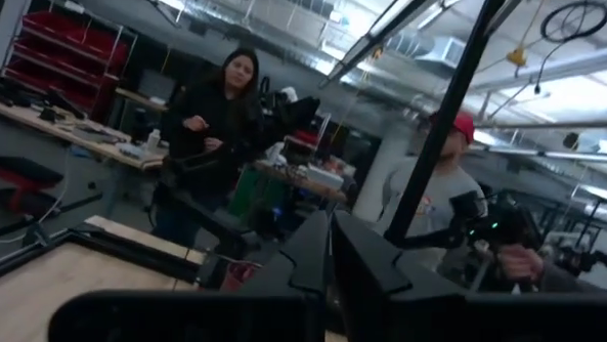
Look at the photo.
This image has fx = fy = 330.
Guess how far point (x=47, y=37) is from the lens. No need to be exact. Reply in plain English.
It's 13 feet away.
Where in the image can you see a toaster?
The camera can't see the toaster from here.
